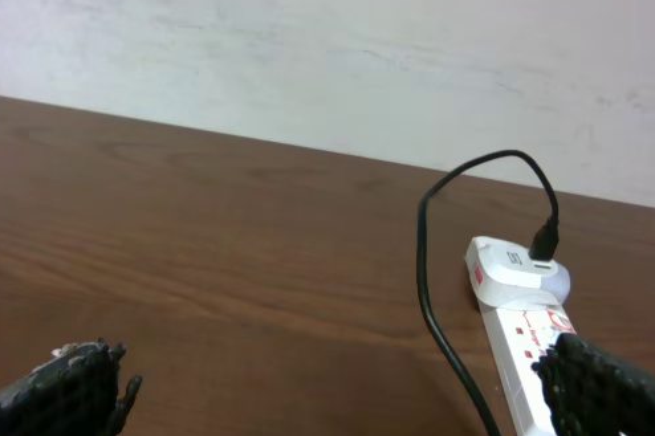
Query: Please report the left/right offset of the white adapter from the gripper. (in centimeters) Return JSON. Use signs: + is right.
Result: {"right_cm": 15.0}
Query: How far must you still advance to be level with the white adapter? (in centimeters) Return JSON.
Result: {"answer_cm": 20.6}
